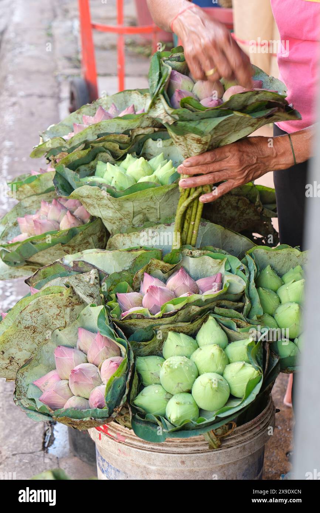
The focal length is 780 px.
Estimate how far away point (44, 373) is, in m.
1.416
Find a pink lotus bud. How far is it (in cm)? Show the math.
Location: (68, 360)
Edge pixels: (59, 376), (74, 348)
Span in the image = sqrt((74 - 59)**2 + (376 - 348)**2) = 32 px
True span ~ 5.7 cm
Depth = focal length * true span / span in the image = 780 * 5.7 / 32 = 138.9 cm
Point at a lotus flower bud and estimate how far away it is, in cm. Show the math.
Location: (289, 318)
Edge pixels: (284, 303), (296, 337)
Span in the image = sqrt((296 - 284)**2 + (337 - 303)**2) = 36 px
True span ~ 6.5 cm
Depth = focal length * true span / span in the image = 780 * 6.5 / 36 = 140.8 cm
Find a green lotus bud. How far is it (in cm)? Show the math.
Location: (241, 377)
Edge pixels: (227, 381), (259, 371)
Span in the image = sqrt((259 - 227)**2 + (381 - 371)**2) = 34 px
True span ~ 5.6 cm
Depth = focal length * true span / span in the image = 780 * 5.6 / 34 = 128.5 cm
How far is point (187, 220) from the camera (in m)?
1.556
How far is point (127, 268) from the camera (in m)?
1.507
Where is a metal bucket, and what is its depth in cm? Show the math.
Location: (184, 454)
Edge pixels: (97, 459), (264, 448)
Span in the image = sqrt((264 - 97)**2 + (459 - 448)**2) = 167 px
True span ~ 29.1 cm
Depth = focal length * true span / span in the image = 780 * 29.1 / 167 = 135.9 cm
